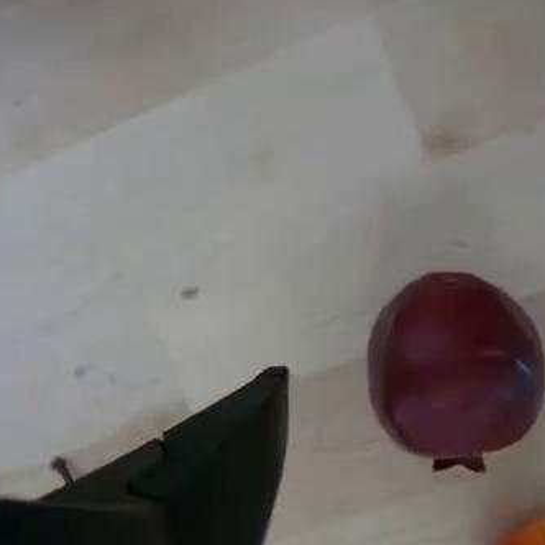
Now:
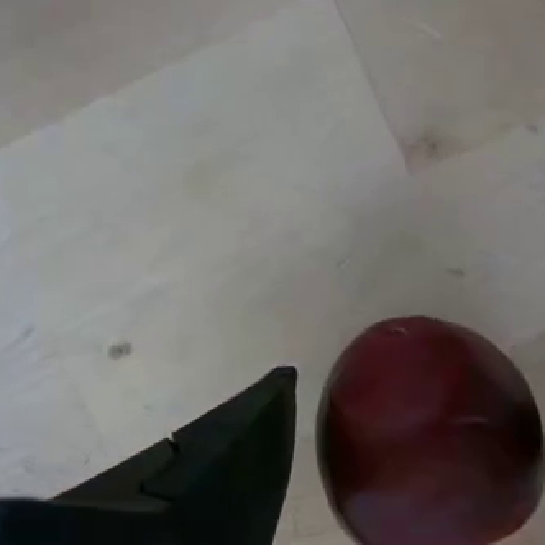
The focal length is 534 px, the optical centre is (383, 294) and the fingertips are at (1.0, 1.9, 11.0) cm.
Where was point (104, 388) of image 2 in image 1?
[176, 323]
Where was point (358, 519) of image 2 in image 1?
[401, 417]
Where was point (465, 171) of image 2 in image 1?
[473, 163]
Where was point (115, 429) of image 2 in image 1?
[184, 357]
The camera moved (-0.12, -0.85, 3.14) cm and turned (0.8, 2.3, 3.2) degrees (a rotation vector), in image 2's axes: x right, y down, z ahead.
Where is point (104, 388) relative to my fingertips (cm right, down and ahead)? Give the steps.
Match in image 1: (176, 323)
Lens distortion: small
Without the rotation = (176, 323) rotated by (-0.8, -2.3, -3.2) degrees = (153, 343)
Disparity in x = 153 − 104 = 49 px
Pixels from centre = 153 − 383 = -230 px
Depth = (focal length × move right − pixels from centre × move ahead) / disparity = (534 × (-0.12) − (-230) × 3.14) / 49 = (-64.08 − (-722.2)) / 49 = 658.12 / 49 = 13.4 cm
Right of the camera = (x − centre x) × depth / focal length = (104 − 383) × 13.4 / 534 = -7.0 cm
Down from the camera = (y − centre y) × depth / focal length = (388 − 294) × 13.4 / 534 = 2.4 cm
From the fingertips = (right, down, depth) − fingertips = (-7.0, 2.4, 13.4) − (1.0, 1.9, 11.0) = (-8.0, 0.5, 2.4) cm
Would the fingertips close on that exact spot? no
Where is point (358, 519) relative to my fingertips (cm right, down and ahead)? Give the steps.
Match in image 1: (401, 417)
Lens distortion: small
Without the rotation = (401, 417) rotated by (-0.8, -2.3, -3.2) degrees = (387, 424)
Disparity in y = 424 − 519 = -95 px
Pixels from centre = 424 − 294 = 130 px
Depth = (focal length × move down − pixels from centre × move ahead) / disparity = (534 × (-0.85) − 130 × 3.14) / (-95) = (-453.9 − 408.2) / (-95) = -862.1 / (-95) = 9.1 cm
Right of the camera = (x − centre x) × depth / focal length = (358 − 383) × 9.1 / 534 = -0.4 cm
Down from the camera = (y − centre y) × depth / focal length = (519 − 294) × 9.1 / 534 = 3.8 cm
From the fingertips = (right, down, depth) − fingertips = (-0.4, 3.8, 9.1) − (1.0, 1.9, 11.0) = (-1.4, 1.9, -1.9) cm
Would the fingertips close on that exact spot? maybe
